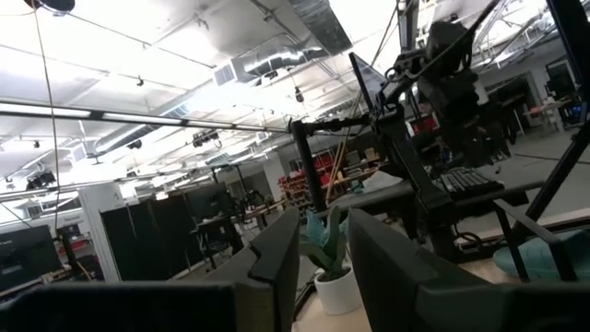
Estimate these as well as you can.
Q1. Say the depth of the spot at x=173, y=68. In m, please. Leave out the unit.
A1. 3.60

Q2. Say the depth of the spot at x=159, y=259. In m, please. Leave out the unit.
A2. 4.54

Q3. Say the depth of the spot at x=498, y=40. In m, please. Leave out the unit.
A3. 4.61

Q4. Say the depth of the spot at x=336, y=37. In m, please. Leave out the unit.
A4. 3.66

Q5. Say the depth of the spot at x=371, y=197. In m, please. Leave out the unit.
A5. 1.22

